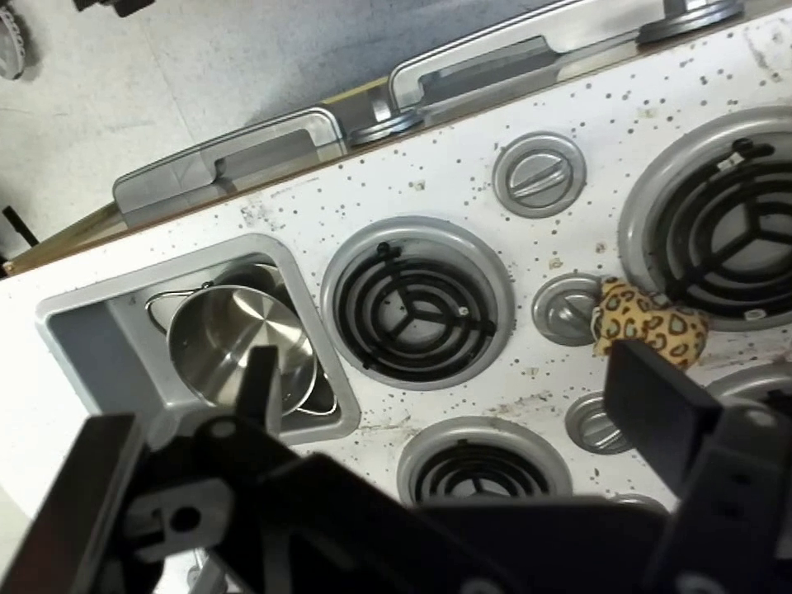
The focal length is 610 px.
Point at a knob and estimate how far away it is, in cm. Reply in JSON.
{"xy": [560, 310], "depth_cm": 39.5}
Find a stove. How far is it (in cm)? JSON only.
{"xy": [548, 242], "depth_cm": 38.5}
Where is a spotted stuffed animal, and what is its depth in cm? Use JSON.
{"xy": [651, 323], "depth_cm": 35.8}
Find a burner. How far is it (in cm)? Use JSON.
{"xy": [753, 228], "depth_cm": 34.6}
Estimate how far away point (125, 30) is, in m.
0.885
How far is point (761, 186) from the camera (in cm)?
33.4
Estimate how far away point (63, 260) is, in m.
0.461
